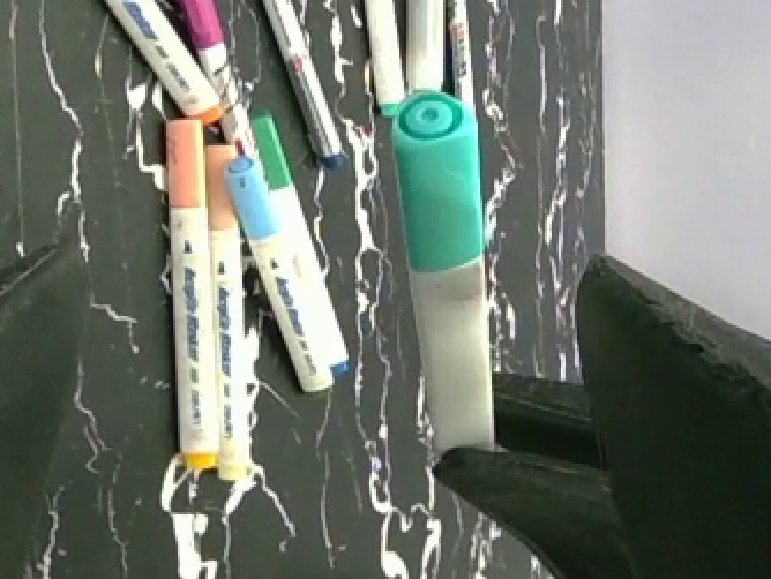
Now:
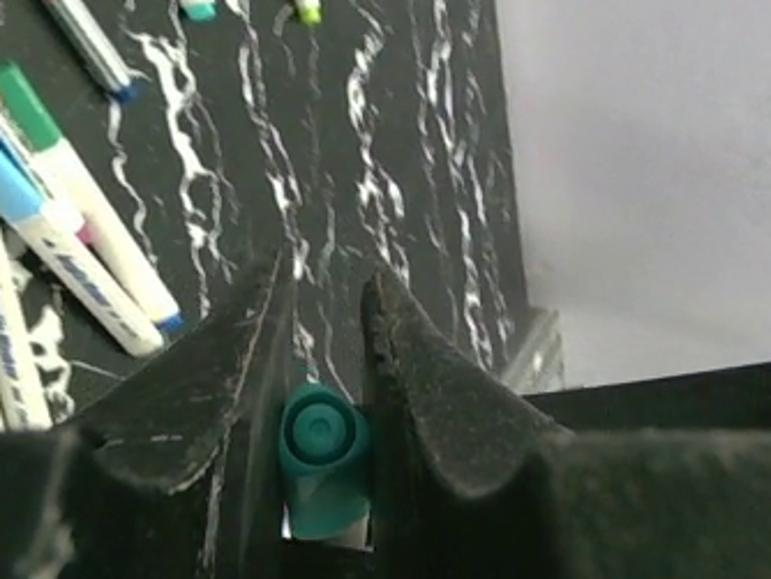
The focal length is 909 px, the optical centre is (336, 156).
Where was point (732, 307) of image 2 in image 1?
out of view
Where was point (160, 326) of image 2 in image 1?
[332, 368]
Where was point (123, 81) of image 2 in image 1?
[334, 151]
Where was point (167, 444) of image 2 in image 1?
on the gripper
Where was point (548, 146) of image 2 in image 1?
hidden
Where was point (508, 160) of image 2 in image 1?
hidden
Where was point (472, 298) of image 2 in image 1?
hidden
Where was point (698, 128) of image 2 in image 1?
out of view
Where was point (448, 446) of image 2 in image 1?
on the gripper
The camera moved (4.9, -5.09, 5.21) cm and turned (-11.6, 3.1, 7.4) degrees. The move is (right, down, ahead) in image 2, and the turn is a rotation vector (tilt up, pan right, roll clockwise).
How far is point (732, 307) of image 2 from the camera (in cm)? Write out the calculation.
Same point in image 1: out of view, so can't triangulate
Depth ≈ 73.8 cm
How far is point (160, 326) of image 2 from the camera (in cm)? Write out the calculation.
Same point in image 1: (332, 368)
Lens distortion: small
Without the rotation = (332, 368) rotated by (11.6, -3.1, -7.4) degrees = (298, 183)
Parallax in y = 183 - 326 = -143 px
Pixels from centre = 183 - 156 = 27 px
Depth = (focal length × move down - pixels from centre × move ahead) / parallax = (909 × (-5.09) - 27 × 5.21) / (-143) = (-4626.81 - 140.67) / (-143) = -4767.48 / (-143) = 33.3 cm
